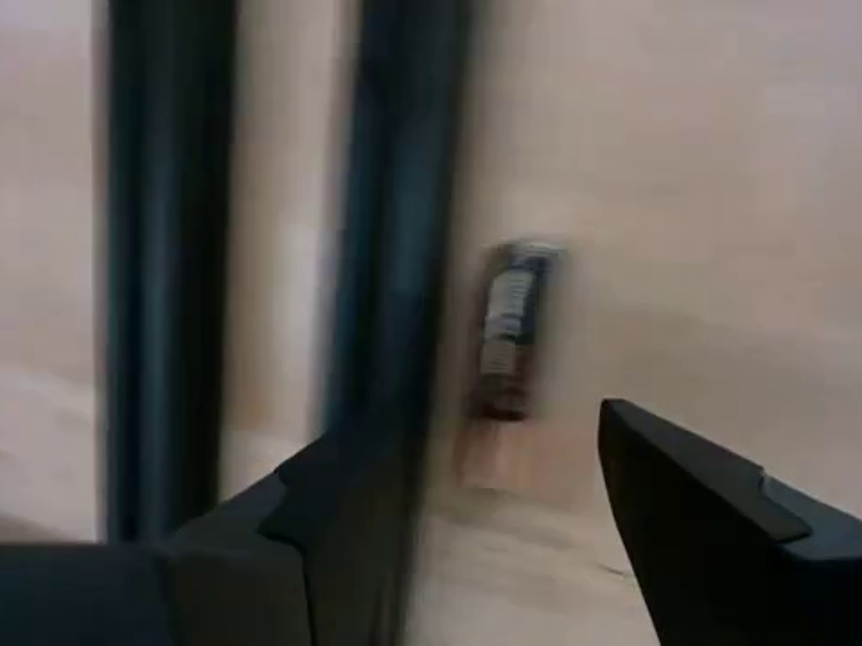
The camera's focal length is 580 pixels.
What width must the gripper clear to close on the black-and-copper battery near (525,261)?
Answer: 1.3 centimeters
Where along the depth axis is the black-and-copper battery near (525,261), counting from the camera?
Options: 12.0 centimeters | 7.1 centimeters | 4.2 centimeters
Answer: 12.0 centimeters
